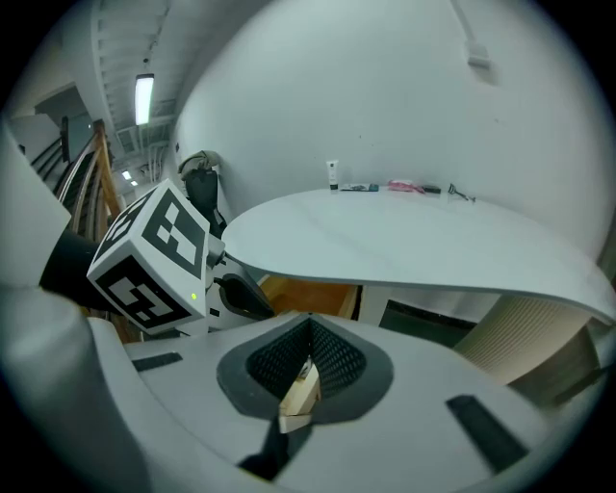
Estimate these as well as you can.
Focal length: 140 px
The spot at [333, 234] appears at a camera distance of 22.8 centimetres.
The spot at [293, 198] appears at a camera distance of 51.5 centimetres.
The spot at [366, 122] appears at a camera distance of 46.9 centimetres.
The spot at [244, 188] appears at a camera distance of 110.8 centimetres.
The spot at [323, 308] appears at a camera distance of 36.1 centimetres.
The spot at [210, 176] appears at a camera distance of 110.2 centimetres.
